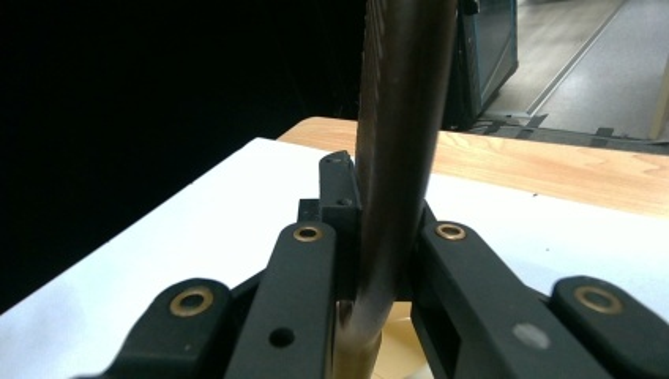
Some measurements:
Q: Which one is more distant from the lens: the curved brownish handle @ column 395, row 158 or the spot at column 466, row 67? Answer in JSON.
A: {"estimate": "spot at column 466, row 67"}
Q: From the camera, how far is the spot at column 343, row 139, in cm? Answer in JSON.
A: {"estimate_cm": 47.6}
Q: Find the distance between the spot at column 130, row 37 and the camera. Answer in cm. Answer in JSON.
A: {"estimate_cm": 95.5}
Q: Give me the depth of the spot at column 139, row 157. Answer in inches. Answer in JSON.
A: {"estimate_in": 41.7}
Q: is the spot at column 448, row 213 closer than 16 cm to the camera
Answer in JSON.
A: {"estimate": false}
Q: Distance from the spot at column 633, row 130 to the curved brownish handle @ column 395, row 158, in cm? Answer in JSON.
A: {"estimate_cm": 166.6}
